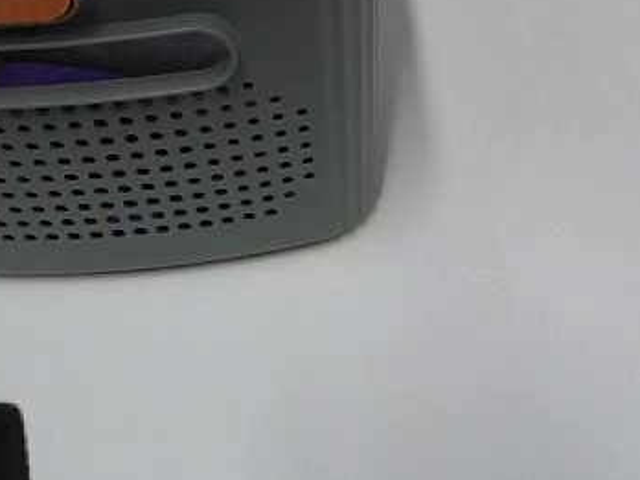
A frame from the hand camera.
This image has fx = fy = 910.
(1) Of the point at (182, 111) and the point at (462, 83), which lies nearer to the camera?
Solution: point at (182, 111)
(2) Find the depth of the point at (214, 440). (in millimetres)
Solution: 390
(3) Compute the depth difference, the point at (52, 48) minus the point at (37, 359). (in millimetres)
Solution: -84
